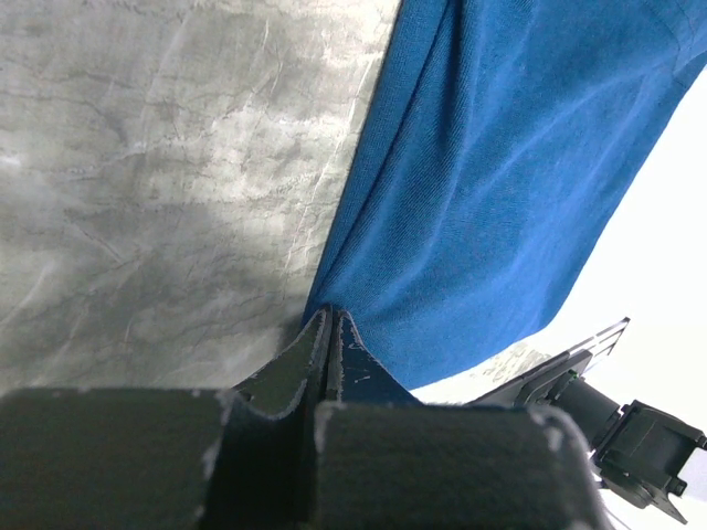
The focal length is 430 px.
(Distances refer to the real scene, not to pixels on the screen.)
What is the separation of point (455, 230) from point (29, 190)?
5.24 inches

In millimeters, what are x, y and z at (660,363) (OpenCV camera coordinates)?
(475, 148, 659)

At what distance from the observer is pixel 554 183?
19.3cm

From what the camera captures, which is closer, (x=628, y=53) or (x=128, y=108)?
(x=128, y=108)

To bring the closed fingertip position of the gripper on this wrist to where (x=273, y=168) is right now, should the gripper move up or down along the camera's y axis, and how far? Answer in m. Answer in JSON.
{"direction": "up", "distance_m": 0.043}

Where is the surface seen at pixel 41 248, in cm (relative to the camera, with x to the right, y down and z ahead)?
(-6.1, -0.4, 8.4)

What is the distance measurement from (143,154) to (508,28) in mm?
111

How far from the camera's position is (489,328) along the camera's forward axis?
0.23m

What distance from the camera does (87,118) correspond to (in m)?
0.08

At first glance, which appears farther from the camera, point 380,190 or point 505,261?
point 505,261

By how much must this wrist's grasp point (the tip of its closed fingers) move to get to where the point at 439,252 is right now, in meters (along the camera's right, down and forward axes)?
(0.039, -0.024, 0.017)

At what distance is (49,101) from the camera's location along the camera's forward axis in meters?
0.07

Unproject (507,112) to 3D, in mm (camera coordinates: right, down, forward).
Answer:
(55, -55, 150)

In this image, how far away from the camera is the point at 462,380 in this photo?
28.8 centimetres

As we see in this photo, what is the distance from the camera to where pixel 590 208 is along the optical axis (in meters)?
0.25

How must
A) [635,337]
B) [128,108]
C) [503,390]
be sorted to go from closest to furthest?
1. [128,108]
2. [503,390]
3. [635,337]

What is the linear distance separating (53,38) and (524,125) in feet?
0.46

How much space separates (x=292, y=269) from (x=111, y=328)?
0.169 ft

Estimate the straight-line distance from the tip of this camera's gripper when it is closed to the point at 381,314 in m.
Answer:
0.02

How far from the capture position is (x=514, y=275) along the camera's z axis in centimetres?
21.5

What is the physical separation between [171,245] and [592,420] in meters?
0.47

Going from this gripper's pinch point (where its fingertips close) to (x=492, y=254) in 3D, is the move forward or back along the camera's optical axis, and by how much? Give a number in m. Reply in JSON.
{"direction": "forward", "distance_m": 0.038}

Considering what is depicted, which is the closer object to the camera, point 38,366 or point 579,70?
point 38,366

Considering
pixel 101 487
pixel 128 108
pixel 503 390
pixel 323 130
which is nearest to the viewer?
pixel 101 487

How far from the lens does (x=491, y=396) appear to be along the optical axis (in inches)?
14.02

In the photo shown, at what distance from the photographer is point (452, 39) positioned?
12.1 centimetres
